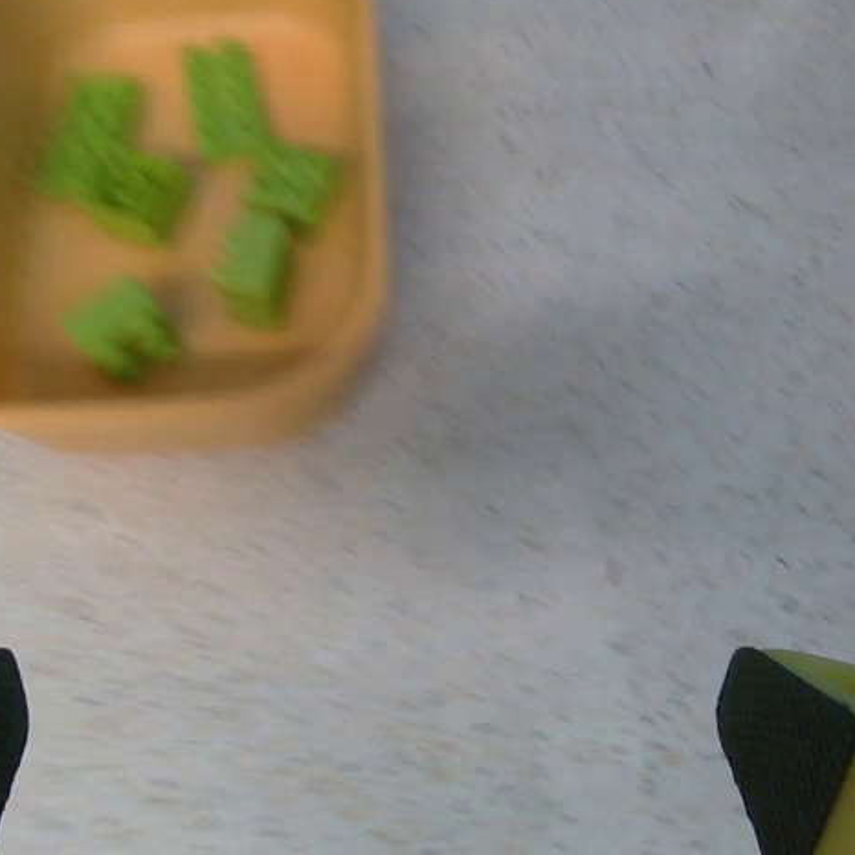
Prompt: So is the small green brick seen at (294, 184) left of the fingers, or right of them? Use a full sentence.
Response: The lateral correction needed for the small green brick seen at (294, 184) is to the left.

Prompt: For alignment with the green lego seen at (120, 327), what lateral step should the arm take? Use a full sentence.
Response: I need to move sideways to line up with the green lego seen at (120, 327), and the move is 8.8 centimeters left.

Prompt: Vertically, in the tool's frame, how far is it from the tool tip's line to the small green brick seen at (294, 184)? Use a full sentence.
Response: In the eye-in-hand camera, the up/down gap between the gripper's aim and the small green brick seen at (294, 184) is 3.0 centimeters up.

